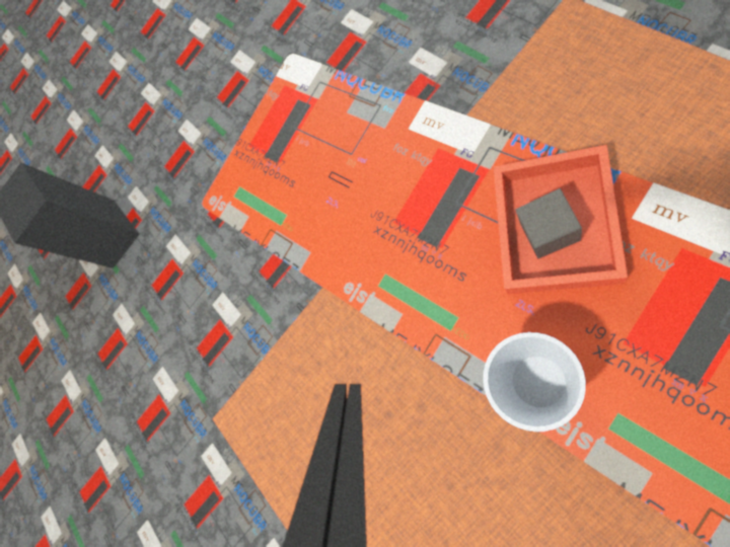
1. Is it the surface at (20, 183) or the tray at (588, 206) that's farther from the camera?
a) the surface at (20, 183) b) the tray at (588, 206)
a) the surface at (20, 183)
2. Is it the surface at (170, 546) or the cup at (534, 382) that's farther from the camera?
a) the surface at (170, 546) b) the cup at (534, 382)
a) the surface at (170, 546)
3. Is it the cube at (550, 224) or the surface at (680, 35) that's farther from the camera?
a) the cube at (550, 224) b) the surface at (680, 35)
b) the surface at (680, 35)
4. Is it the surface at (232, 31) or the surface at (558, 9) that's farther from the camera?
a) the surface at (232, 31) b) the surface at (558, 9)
a) the surface at (232, 31)
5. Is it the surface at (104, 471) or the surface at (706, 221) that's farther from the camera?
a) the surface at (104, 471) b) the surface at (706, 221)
a) the surface at (104, 471)
